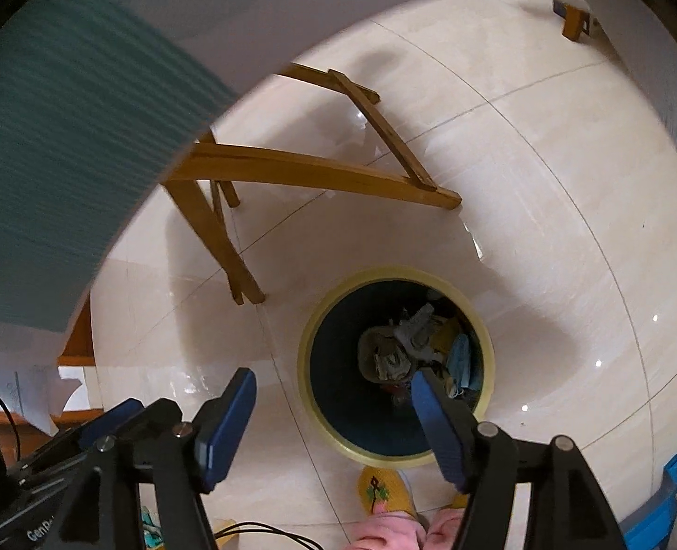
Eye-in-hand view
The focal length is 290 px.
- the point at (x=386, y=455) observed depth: 28.0 cm.
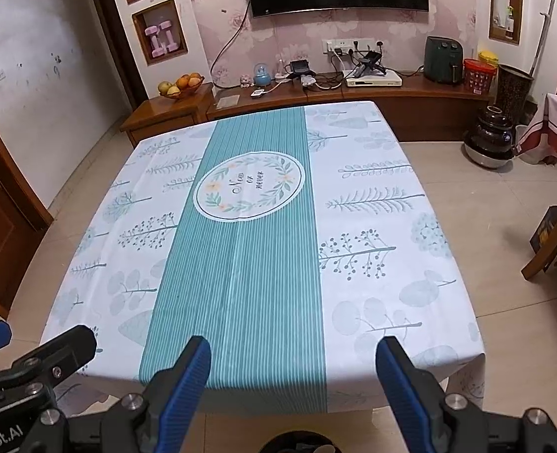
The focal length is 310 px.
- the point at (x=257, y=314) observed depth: 35.5 cm.
